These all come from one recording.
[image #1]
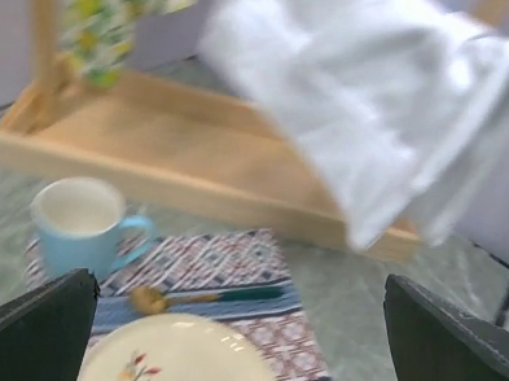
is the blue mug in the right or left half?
left
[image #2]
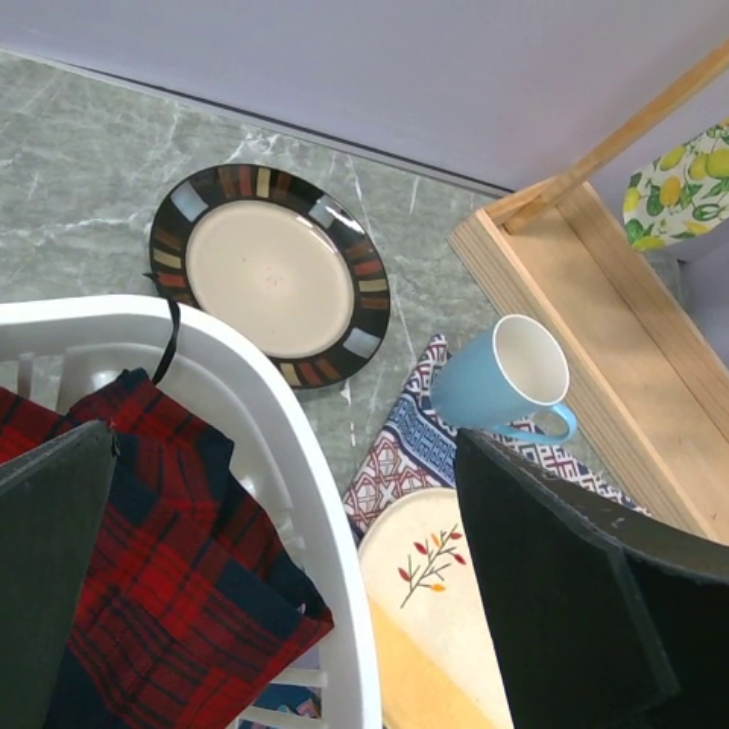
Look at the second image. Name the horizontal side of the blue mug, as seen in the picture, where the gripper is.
left
